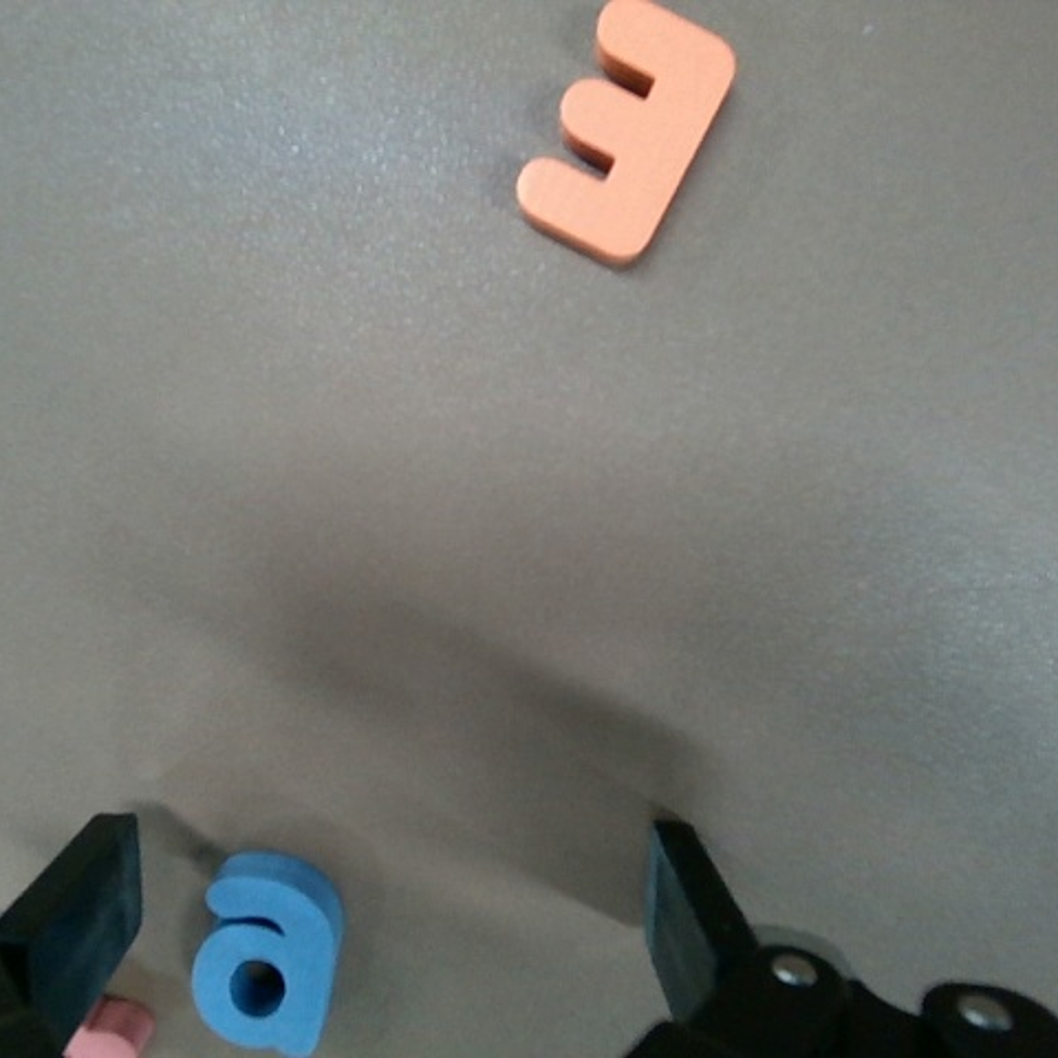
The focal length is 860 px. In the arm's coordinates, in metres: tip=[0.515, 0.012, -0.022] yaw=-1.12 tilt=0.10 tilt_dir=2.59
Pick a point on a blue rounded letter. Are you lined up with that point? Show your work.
Blue rounded letter: pixel (265, 981)
Going straight down, the gripper lands at: (392, 861)
Offset right in the image ≈ -0.022 m
Offset up in the image ≈ -0.015 m
Image right, in the arm's axes = (cos(yaw), sin(yaw)) = (cos(-1.12), sin(-1.12)) = (0.436, -0.900)
Image up, in the arm's axes = (-sin(yaw), cos(yaw)) = (0.900, 0.436)
Move = offset right · image right + offset up · image up = -0.022 · (0.436, -0.900) + (-0.015) · (0.900, 0.436) = (-0.023, 0.013) m
Goal = tip + move = (0.515, 0.012) + (-0.023, 0.013) = (0.492, 0.025) m
Distance to move = √((-0.023)² + 0.013²) = 0.026 m
Lined up (within 0.02 m)? 0.026 ≥ 0.02, so no
